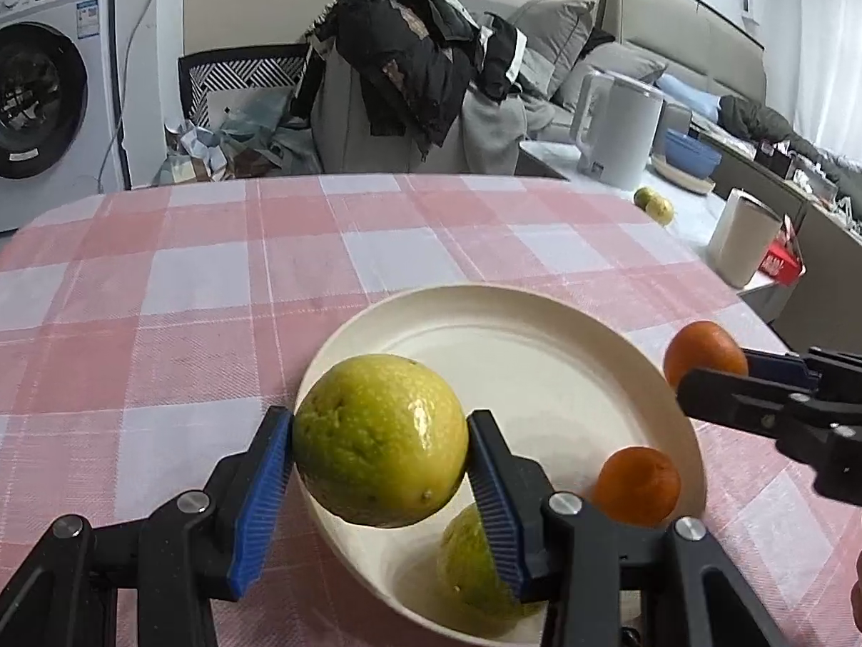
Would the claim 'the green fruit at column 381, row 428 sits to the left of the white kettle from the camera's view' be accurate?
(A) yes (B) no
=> A
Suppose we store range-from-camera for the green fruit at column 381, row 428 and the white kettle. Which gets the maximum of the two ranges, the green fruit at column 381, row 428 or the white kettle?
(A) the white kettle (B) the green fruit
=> A
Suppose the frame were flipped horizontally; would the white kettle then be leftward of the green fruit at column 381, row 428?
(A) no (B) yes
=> B
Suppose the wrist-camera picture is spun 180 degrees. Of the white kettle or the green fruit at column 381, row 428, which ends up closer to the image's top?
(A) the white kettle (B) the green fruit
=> B
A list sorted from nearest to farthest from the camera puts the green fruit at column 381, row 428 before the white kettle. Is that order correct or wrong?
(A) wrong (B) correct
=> B
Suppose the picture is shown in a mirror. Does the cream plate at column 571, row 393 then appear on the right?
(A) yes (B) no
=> B
